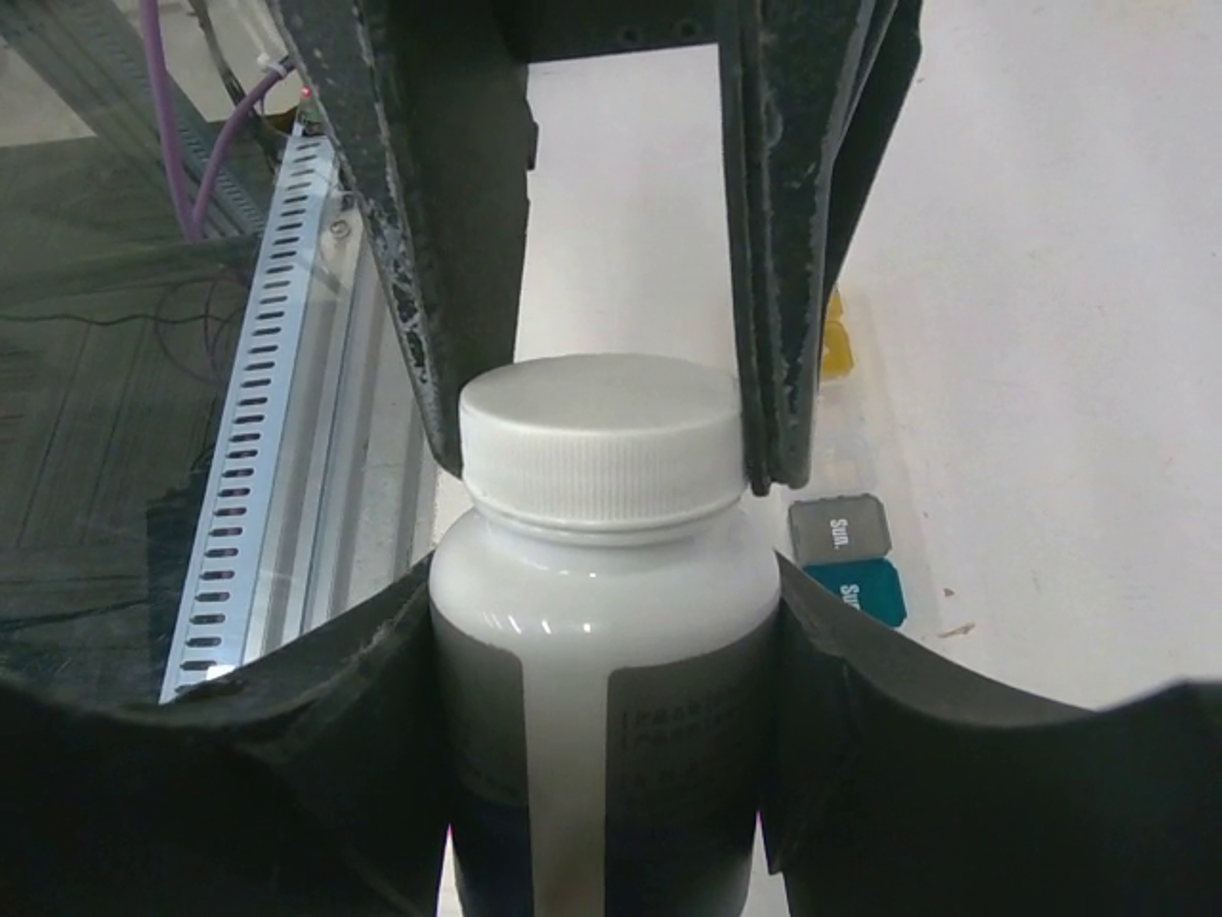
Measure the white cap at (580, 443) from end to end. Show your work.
Physical size ~ 3.7 cm
Edges: (462, 452), (742, 432)
Apparent size = sqrt((742 - 462)**2 + (452 - 432)**2) = 281 px
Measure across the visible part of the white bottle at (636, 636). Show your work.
Physical size ~ 4.7 cm
Edges: (438, 636), (772, 636)
Apparent size = 772 - 438 = 334 px
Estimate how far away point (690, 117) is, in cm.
44.6
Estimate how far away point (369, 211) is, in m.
0.094
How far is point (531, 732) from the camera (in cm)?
9.9
